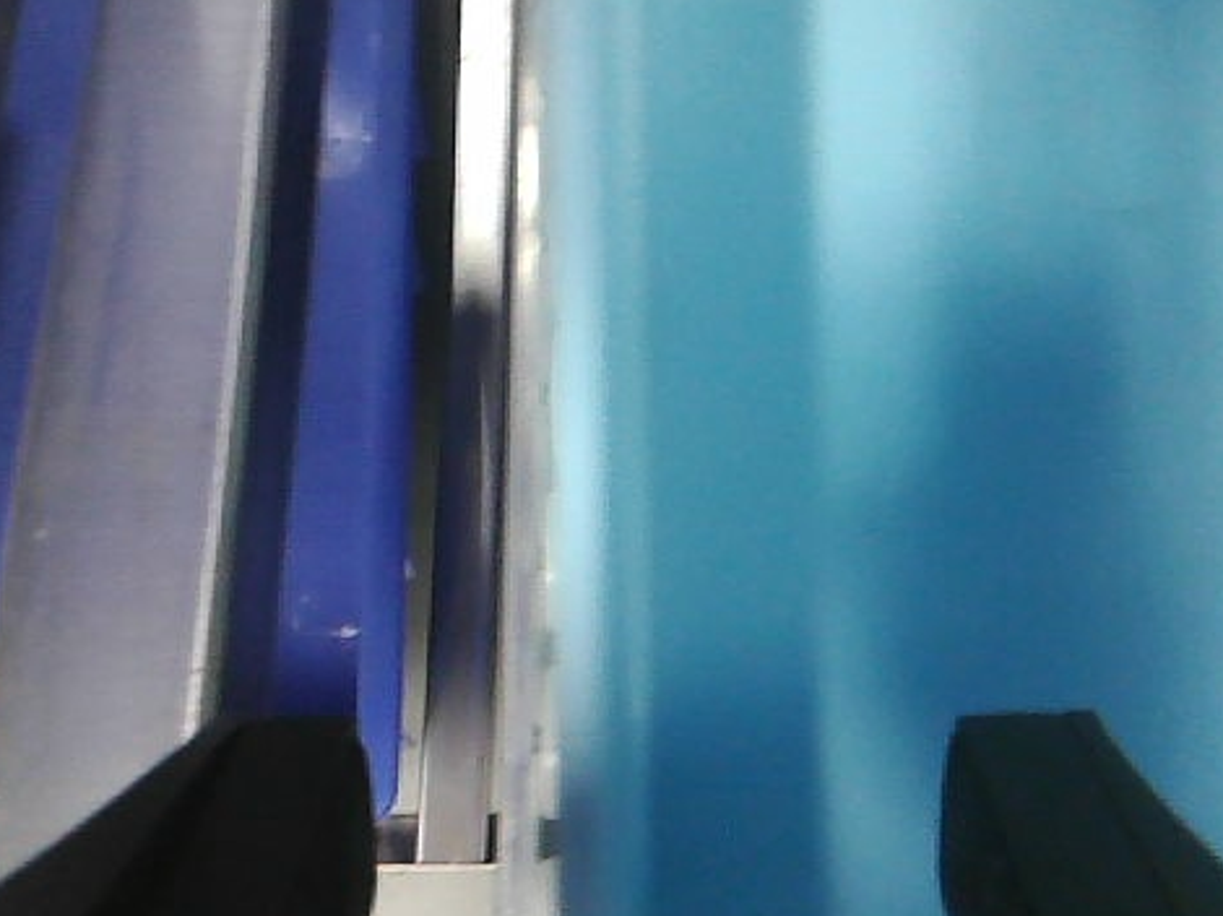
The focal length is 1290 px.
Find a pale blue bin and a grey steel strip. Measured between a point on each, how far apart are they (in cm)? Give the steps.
Pale blue bin: at (1029, 219), depth ≈ 22.9 cm
Grey steel strip: at (97, 680), depth ≈ 21.0 cm
Offset across the image ≈ 17.5 cm
Depth offset = 22.9 - 21.0 = 1.9 cm
Straight-line distance = √(offset across the image² + depth offset²) = √(17.5² + 1.9²) = 17.6 cm
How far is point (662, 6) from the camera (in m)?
0.232
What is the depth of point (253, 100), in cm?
24.7
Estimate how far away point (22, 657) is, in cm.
21.2
